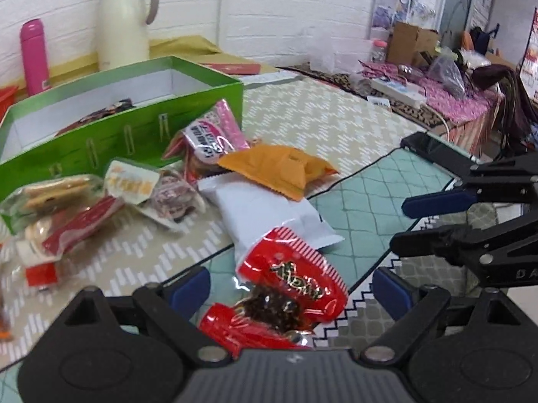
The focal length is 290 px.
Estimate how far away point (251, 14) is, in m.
0.78
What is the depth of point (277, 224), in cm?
18.8
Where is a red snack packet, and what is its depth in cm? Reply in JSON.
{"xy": [283, 263], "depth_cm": 17.2}
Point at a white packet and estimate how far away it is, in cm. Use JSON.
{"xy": [253, 209], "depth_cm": 19.6}
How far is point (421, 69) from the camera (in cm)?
125.0
